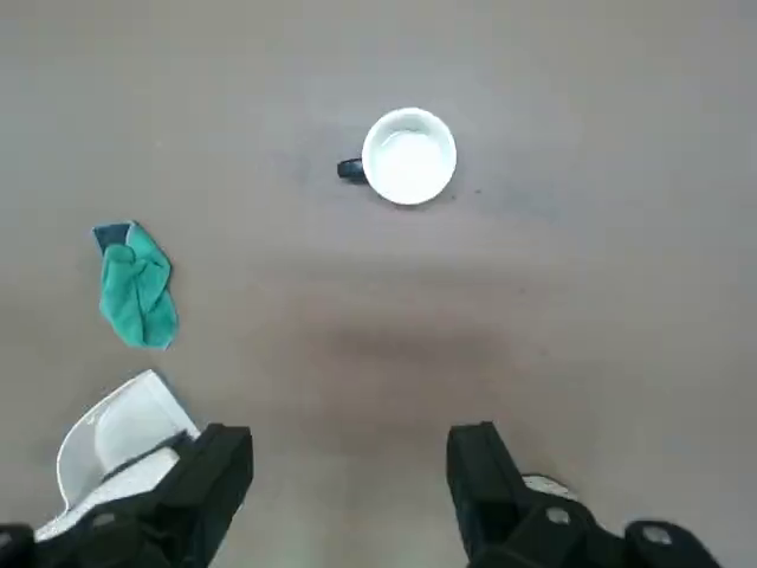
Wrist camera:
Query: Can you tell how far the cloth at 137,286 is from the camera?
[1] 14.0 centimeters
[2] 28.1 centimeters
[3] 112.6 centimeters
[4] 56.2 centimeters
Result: [4] 56.2 centimeters
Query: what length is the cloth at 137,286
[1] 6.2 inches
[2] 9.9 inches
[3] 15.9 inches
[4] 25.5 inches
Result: [1] 6.2 inches
